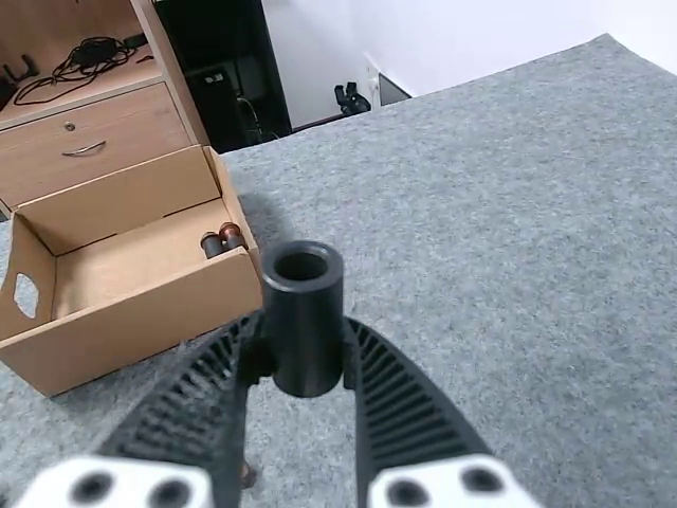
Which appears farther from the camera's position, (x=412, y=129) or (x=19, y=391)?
(x=412, y=129)

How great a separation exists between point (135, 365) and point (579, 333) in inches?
12.95

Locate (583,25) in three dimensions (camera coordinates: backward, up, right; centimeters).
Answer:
(-66.7, 30.8, 34.8)

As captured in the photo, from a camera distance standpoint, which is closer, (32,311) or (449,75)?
(32,311)

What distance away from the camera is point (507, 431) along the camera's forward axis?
29.0cm

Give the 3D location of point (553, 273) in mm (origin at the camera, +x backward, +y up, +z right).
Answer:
(-369, -20, 170)

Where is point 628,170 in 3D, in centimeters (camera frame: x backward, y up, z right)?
(-43.1, 6.9, 26.6)

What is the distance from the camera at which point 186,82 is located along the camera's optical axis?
1451 mm

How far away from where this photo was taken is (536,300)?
0.355m

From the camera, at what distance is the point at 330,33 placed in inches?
61.09

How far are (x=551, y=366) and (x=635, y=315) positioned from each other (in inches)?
2.89

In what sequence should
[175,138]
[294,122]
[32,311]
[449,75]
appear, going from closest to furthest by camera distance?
[32,311] → [449,75] → [175,138] → [294,122]

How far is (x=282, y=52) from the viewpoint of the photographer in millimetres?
1562

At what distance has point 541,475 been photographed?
10.65 inches

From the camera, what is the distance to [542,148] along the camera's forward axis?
1.578 feet

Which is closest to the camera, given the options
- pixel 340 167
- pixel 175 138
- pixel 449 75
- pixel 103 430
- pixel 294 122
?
pixel 103 430

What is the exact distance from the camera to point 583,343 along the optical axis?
0.324 metres

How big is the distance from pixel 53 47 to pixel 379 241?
1.264 m

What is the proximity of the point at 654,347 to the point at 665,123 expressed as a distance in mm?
269

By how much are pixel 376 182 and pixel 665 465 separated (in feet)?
1.075

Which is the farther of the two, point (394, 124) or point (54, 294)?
point (394, 124)

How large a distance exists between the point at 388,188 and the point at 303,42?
1.246m

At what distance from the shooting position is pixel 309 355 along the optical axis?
0.120 metres
